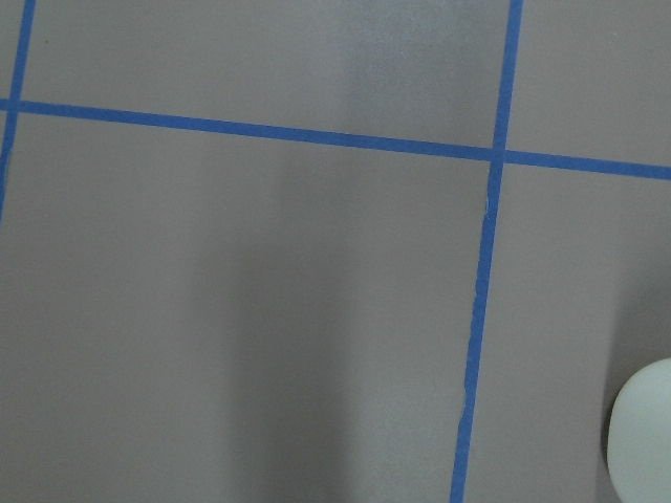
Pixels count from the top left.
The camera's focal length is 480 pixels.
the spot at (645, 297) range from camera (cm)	36.3
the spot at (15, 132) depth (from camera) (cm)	40.7
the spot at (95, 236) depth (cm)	39.8
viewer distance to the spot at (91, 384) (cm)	39.4
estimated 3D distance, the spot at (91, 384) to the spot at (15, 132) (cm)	22.1
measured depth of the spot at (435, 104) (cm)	38.1
